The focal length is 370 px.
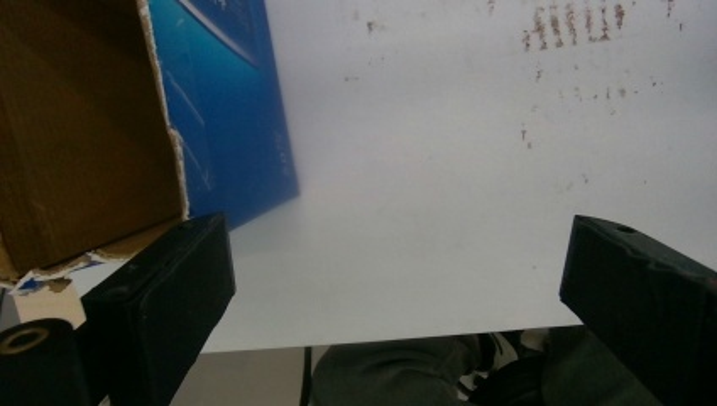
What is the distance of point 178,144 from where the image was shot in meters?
0.14

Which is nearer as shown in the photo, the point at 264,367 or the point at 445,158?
the point at 445,158

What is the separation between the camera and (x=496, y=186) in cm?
29.3

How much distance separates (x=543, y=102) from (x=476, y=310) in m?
0.18

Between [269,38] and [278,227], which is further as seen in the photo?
[278,227]

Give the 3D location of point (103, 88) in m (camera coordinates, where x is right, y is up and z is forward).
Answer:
(-0.162, 0.073, 0.231)

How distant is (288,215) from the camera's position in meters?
0.31

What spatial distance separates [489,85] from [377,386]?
38.5 cm

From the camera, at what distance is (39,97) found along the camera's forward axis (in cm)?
18.7

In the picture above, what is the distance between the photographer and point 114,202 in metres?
0.23

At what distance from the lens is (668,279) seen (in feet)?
0.22

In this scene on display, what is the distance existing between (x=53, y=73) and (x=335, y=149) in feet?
0.59

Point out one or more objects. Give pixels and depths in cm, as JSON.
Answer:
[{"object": "box", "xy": [102, 127], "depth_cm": 22.5}]

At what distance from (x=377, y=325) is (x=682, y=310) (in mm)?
275

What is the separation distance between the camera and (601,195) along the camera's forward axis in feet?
0.94

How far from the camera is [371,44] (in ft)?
0.93

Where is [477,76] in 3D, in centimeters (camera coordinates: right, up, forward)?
(9.1, 9.7, 28.1)

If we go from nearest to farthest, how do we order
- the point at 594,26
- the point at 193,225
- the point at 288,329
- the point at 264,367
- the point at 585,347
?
the point at 193,225, the point at 594,26, the point at 288,329, the point at 585,347, the point at 264,367
